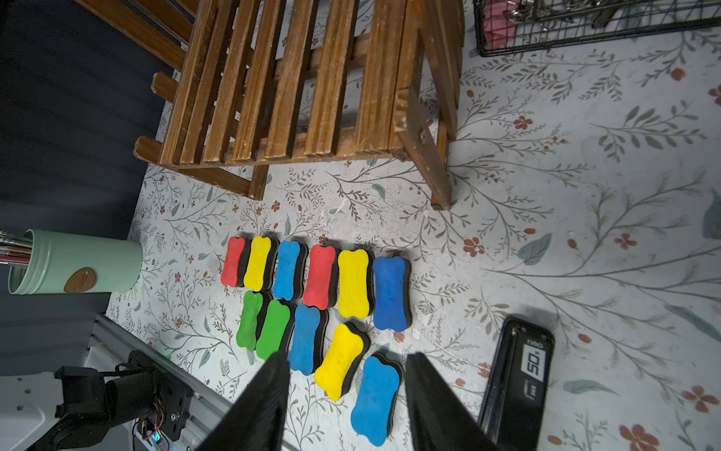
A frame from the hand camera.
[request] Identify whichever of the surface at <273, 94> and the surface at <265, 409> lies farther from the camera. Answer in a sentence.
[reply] The surface at <273, 94> is more distant.
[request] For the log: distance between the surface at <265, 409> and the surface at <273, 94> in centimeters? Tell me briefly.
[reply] 23.4 centimetres or so.
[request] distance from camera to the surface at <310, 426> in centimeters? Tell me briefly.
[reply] 30.2 centimetres or so.
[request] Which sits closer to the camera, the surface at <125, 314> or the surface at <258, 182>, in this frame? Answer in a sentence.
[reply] It's the surface at <258, 182>.
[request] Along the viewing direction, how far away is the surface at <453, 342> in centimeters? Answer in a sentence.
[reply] The depth is 24.8 centimetres.
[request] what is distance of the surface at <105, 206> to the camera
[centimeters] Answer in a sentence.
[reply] It's roughly 60.0 centimetres from the lens.
